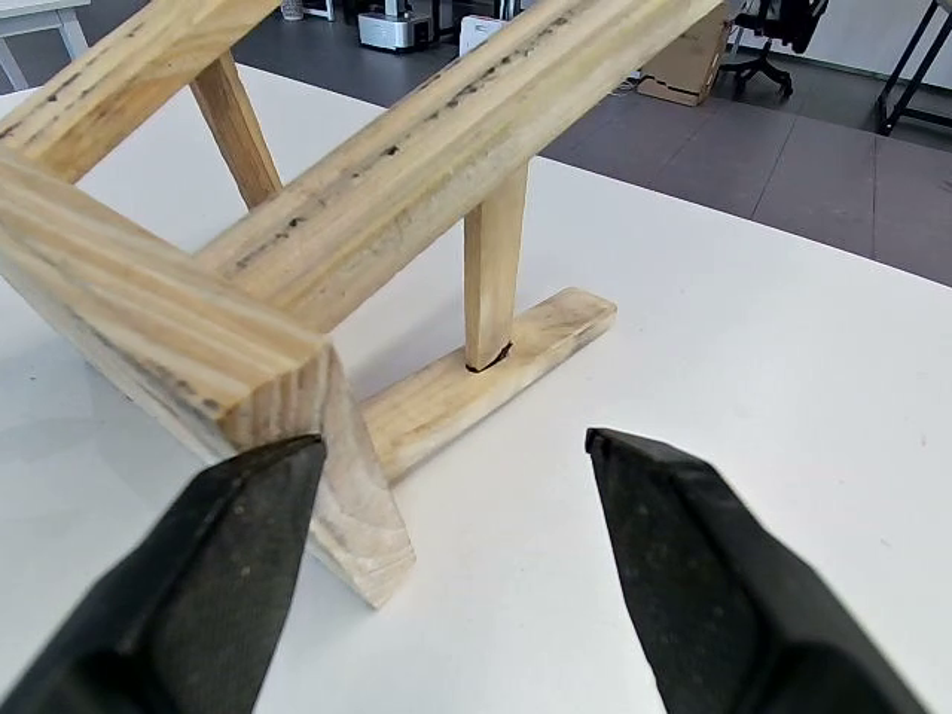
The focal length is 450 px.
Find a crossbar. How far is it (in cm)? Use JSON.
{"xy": [432, 161], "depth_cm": 13.7}
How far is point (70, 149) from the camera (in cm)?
18.8
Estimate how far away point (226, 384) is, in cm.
8.8
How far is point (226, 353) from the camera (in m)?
0.093
